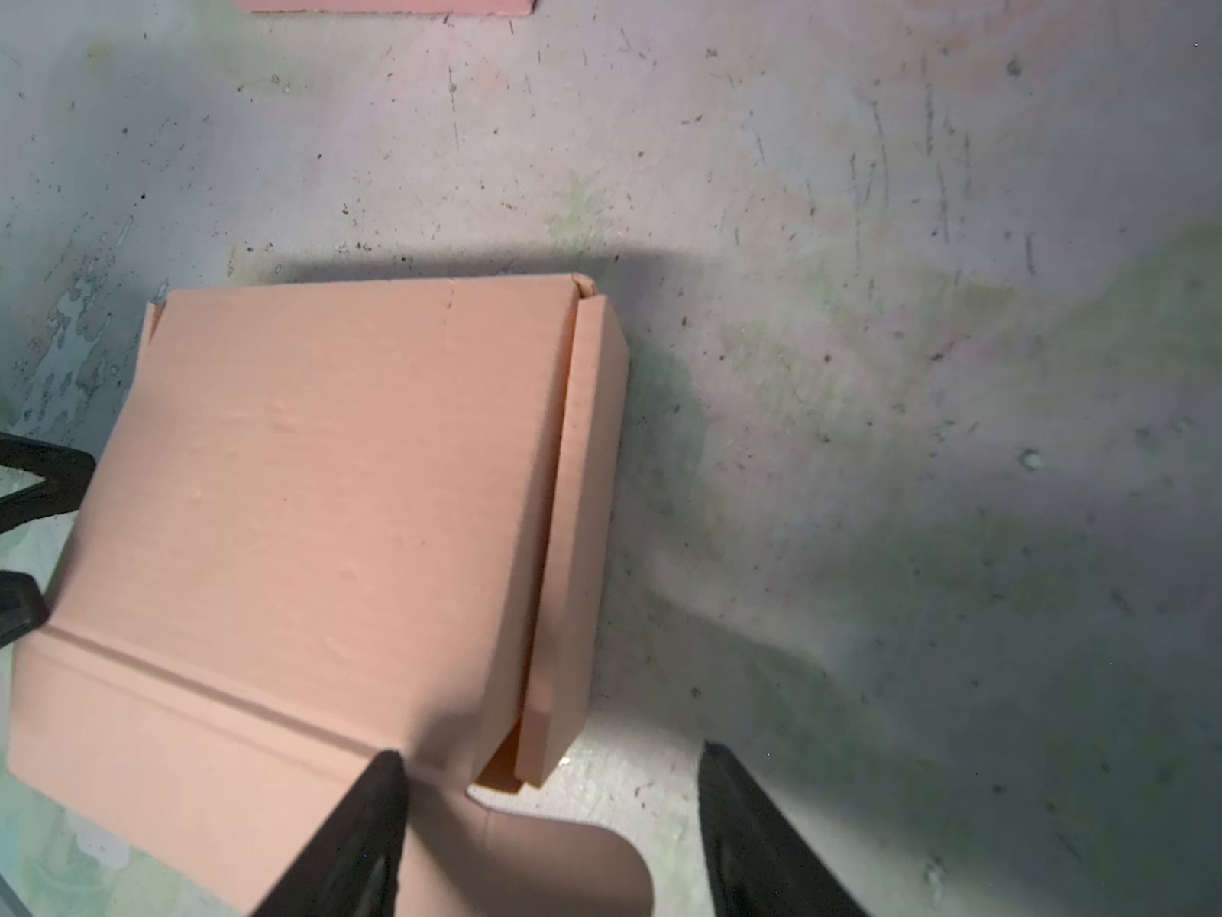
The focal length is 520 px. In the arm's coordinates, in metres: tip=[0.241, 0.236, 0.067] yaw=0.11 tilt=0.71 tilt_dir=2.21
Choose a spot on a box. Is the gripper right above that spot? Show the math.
Box: at (337, 491)
Where the gripper would land: (618, 697)
Gap right in the image ≈ -0.053 m
Gap up in the image ≈ 0.051 m
Image right, in the arm's axes = (cos(yaw), sin(yaw)) = (cos(0.11), sin(0.11)) = (0.994, 0.110)
Image up, in the arm's axes = (-sin(yaw), cos(yaw)) = (-0.110, 0.994)
Move = gap right · image right + gap up · image up = -0.053 · (0.994, 0.110) + 0.051 · (-0.110, 0.994) = (-0.058, 0.045) m
Target = tip + move = (0.241, 0.236) + (-0.058, 0.045) = (0.183, 0.281) m
Distance to move = √((-0.058)² + 0.045²) = 0.073 m
Lined up (within 0.02 m)? 0.073 ≥ 0.02, so no
